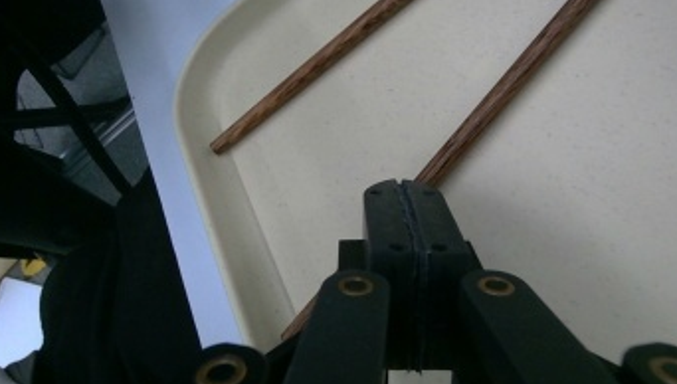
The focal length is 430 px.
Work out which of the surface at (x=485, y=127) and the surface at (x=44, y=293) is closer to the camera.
surface at (x=485, y=127)
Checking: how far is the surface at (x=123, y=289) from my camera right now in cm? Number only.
25.9
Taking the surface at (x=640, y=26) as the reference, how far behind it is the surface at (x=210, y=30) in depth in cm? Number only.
5.7
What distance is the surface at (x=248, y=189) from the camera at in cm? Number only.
14.4
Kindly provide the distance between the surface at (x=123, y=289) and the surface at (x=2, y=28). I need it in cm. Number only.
16.9
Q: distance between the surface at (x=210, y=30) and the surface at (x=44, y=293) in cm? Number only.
22.7
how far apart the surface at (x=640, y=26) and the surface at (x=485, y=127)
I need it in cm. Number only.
4.4
